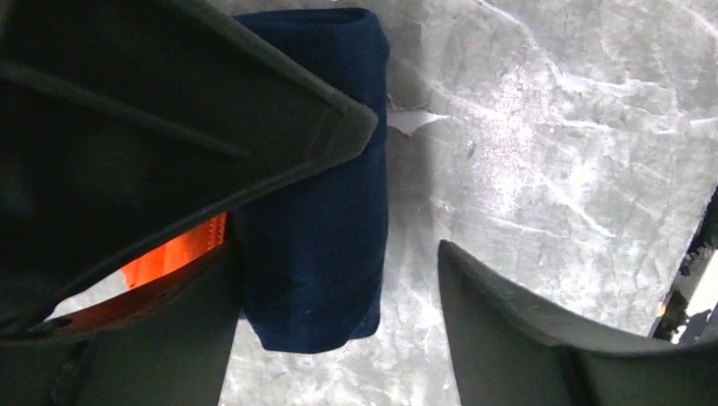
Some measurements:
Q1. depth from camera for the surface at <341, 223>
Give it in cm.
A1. About 12.3 centimeters.

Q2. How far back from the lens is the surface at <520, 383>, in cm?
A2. I'd estimate 7.1 centimeters.

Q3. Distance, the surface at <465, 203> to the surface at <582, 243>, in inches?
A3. Looks like 1.9 inches.

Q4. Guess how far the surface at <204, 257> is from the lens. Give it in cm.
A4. Close to 12.0 centimeters.

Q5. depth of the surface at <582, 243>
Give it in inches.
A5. Close to 6.4 inches.

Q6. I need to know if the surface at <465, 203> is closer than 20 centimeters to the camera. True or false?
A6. True.

